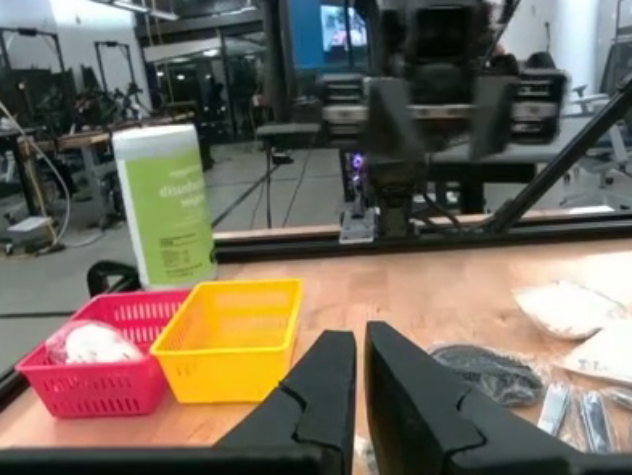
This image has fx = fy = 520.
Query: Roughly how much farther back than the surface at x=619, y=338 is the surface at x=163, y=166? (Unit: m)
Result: My estimate is 0.181m.
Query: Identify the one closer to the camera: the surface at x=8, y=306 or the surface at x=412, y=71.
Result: the surface at x=412, y=71
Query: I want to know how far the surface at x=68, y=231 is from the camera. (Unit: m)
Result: 4.843m from the camera.
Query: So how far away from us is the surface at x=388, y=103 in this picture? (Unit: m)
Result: 0.376m or so.
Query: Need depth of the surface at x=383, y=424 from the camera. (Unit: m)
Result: I'd estimate 0.088m.
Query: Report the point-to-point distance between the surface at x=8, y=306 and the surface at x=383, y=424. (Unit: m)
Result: Looks like 3.633m.
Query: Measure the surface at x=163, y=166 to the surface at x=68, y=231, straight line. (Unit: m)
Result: Looks like 4.711m.
